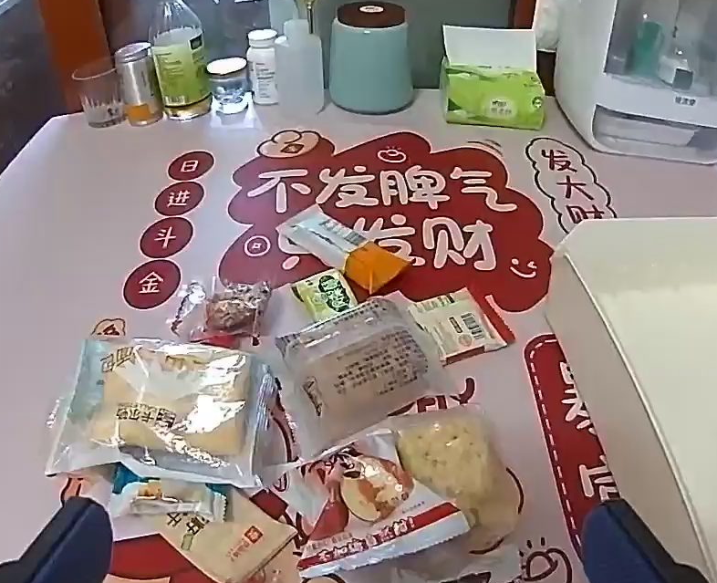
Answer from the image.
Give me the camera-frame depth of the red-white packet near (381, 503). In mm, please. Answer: The red-white packet near (381, 503) sits about 298 mm away.
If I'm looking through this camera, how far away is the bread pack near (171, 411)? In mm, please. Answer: Somewhere near 331 mm.
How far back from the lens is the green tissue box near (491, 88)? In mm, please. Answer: That's 666 mm.
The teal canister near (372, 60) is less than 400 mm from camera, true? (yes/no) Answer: No
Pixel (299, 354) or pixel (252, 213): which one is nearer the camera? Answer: That's pixel (299, 354).
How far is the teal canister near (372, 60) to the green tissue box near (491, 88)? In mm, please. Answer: About 152 mm.
